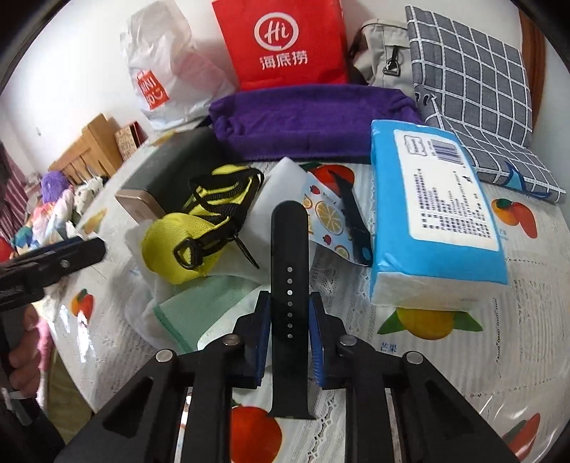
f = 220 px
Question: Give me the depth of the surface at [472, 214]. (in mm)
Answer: 99 millimeters

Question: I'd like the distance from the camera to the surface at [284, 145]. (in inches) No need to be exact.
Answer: 9 inches

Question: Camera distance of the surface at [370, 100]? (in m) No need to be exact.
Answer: 0.30 meters

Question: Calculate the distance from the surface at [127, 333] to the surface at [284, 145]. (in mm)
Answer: 256 millimeters

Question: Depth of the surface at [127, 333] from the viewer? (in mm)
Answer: 155 millimeters

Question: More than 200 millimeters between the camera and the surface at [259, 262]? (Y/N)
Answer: N

